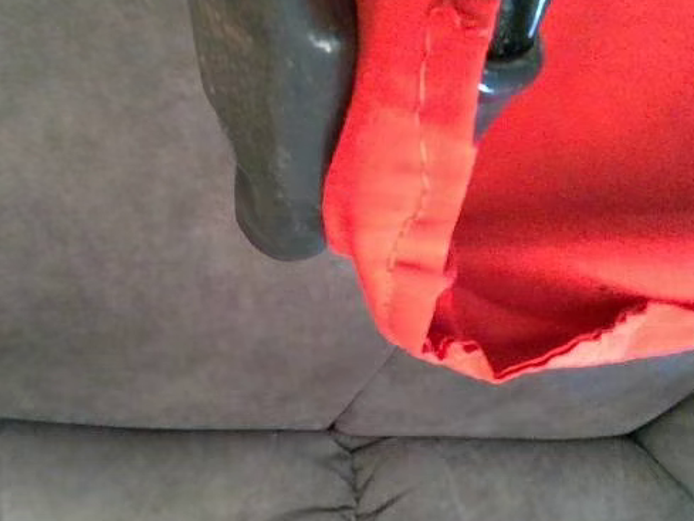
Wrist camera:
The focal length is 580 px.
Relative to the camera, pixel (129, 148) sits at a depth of 36 cm.
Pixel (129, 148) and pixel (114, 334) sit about 22 cm from each other.
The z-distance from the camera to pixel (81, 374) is 55 cm.
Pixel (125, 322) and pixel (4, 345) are 12 cm apart.
